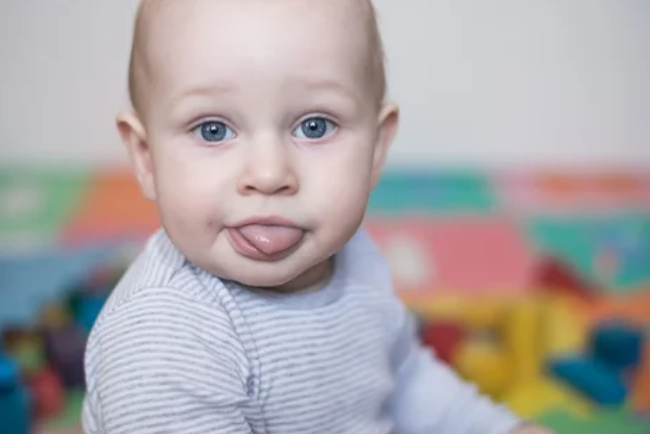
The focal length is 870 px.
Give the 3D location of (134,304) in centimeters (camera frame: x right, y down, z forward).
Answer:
(-12, 6, 57)

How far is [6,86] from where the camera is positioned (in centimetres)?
175

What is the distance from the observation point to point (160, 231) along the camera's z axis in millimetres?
649

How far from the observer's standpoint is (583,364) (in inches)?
44.0

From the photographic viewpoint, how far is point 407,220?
165 cm

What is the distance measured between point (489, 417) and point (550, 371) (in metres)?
0.44

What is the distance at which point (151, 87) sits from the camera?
56 centimetres

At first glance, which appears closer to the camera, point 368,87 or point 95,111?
point 368,87

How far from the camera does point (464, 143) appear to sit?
1881 mm

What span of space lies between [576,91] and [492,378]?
961 mm

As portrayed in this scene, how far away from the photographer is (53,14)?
167cm

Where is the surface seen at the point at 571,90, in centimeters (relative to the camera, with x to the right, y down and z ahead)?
(52, -27, 185)

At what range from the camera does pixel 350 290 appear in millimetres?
666

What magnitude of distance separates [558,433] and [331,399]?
0.49 metres

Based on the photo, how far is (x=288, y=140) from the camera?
0.54 metres

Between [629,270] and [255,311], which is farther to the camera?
[629,270]

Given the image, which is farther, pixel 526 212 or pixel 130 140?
pixel 526 212

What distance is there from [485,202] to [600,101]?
36cm

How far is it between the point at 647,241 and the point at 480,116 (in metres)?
0.45

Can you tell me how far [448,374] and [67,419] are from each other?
494 millimetres

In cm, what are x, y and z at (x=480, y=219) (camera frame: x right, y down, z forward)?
(30, 0, 167)

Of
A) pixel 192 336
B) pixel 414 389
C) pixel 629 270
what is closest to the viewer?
pixel 192 336

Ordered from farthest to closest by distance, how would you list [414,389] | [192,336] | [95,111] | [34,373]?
[95,111] > [34,373] > [414,389] > [192,336]
